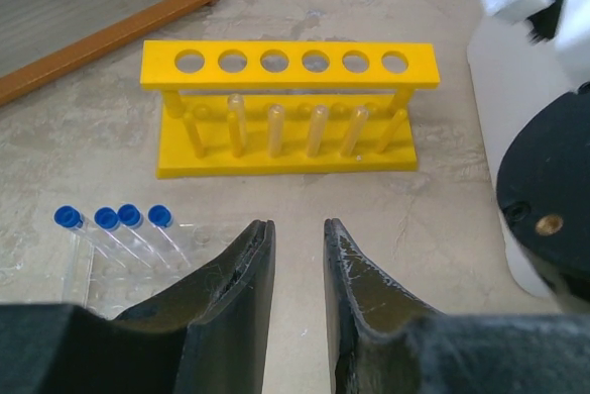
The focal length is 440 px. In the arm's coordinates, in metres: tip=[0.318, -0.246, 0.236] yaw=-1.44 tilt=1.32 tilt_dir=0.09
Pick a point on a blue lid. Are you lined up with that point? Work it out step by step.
Blue lid: pixel (67, 216)
Where the gripper would land if lowered vertically: (273, 312)
Gap right in the picture ≈ -0.136 m
Gap up in the picture ≈ 0.045 m
Picture right, in the arm's axes = (cos(yaw), sin(yaw)) = (cos(-1.44), sin(-1.44)) = (0.130, -0.991)
Picture up, in the arm's axes = (-sin(yaw), cos(yaw)) = (0.991, 0.130)
Move = gap right · picture right + gap up · picture up = -0.136 · (0.130, -0.991) + 0.045 · (0.991, 0.130) = (0.027, 0.141) m
New position = tip + move = (0.318, -0.246) + (0.027, 0.141) = (0.345, -0.105) m
Length of the move = √(0.027² + 0.141²) = 0.144 m
Lined up (within 0.02 m)? 0.144 ≥ 0.02, so no
